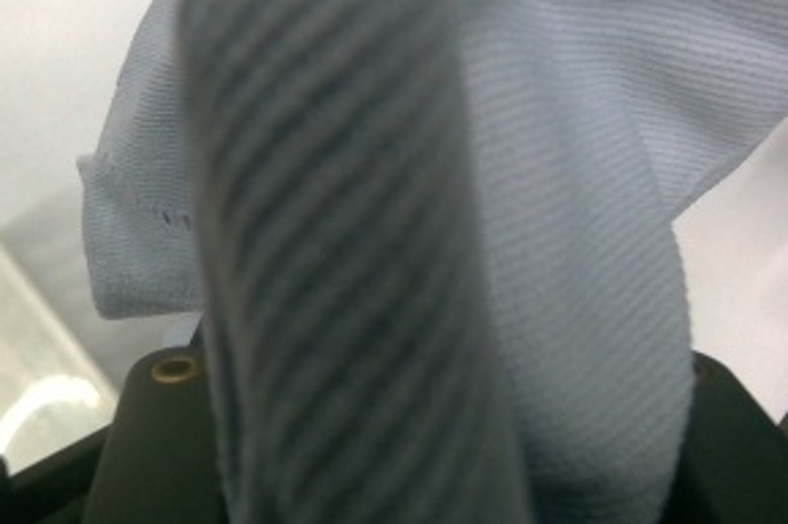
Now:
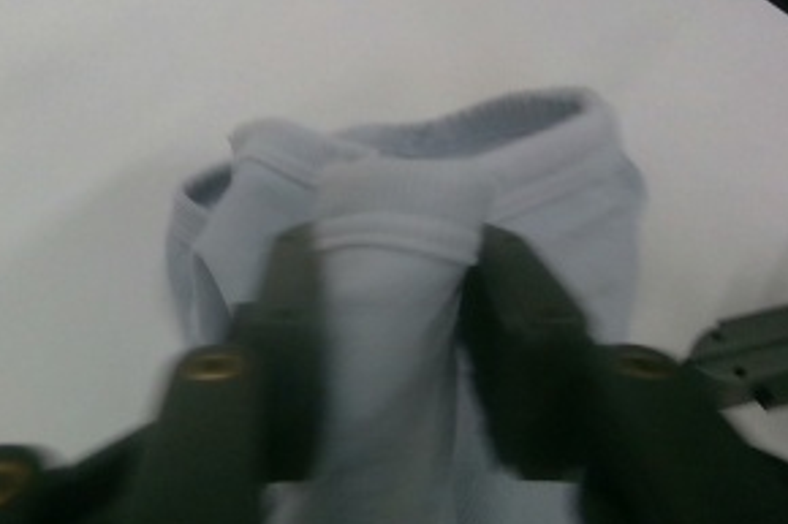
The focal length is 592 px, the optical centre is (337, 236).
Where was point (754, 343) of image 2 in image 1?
moved
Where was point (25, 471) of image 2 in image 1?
on the gripper
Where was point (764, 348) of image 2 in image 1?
moved
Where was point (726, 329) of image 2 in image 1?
moved
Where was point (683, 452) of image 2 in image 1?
on the gripper
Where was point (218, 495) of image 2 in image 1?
on the gripper
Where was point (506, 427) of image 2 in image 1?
on the gripper
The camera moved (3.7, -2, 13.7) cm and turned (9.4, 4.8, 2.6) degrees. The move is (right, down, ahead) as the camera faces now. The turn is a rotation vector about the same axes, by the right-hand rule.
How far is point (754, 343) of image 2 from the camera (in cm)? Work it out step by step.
In image 1: it moved, so can't triangulate
Depth by eye ≈ 17.3 cm
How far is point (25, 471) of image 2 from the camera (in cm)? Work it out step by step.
In image 1: it moves with the camera, so can't triangulate
Depth by eye ≈ 5.8 cm
